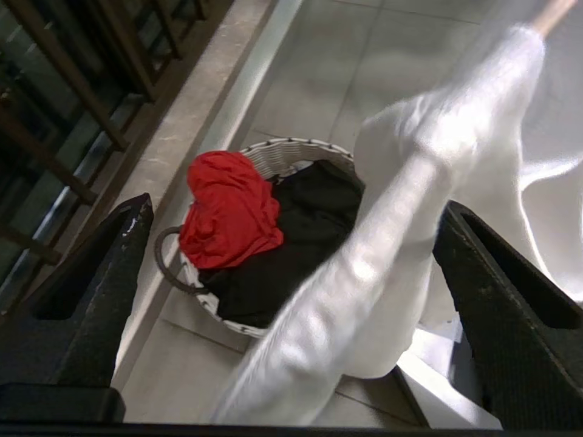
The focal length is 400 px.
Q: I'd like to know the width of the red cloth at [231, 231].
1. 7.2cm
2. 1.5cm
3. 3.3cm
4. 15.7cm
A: 4
